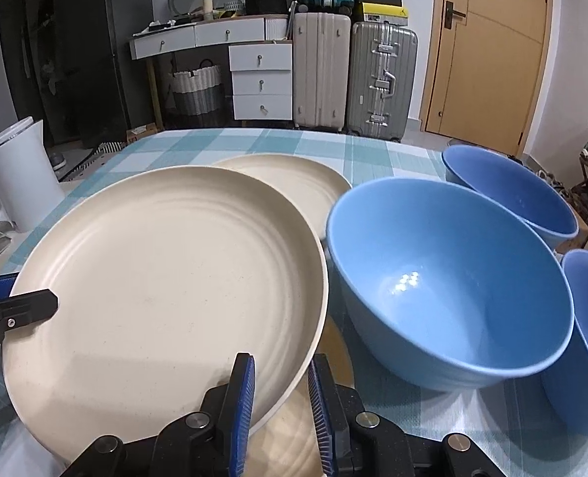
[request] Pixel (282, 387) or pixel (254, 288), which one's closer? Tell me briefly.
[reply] Pixel (282, 387) is closer to the camera.
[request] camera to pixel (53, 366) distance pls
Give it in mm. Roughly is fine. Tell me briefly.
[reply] It's roughly 124 mm from the lens.
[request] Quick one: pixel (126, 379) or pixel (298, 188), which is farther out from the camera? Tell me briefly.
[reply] That's pixel (298, 188).
